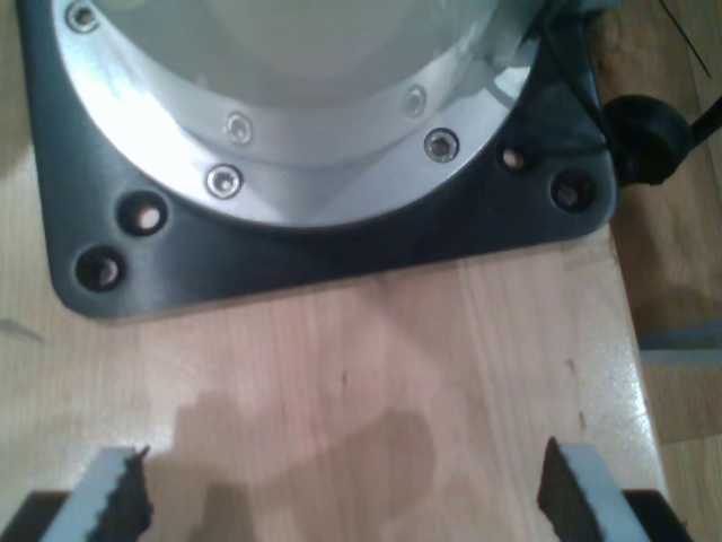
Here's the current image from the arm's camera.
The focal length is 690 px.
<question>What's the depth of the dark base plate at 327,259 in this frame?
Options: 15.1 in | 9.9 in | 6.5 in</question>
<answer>6.5 in</answer>
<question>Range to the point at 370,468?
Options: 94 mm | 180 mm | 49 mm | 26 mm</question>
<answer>180 mm</answer>
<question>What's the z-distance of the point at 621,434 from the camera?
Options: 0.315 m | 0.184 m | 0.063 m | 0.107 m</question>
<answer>0.184 m</answer>
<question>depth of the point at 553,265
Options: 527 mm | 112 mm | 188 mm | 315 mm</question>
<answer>188 mm</answer>
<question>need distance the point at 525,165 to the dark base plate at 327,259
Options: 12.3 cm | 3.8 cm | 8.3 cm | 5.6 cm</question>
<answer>5.6 cm</answer>
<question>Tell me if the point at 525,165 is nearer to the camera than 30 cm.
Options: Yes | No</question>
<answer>Yes</answer>
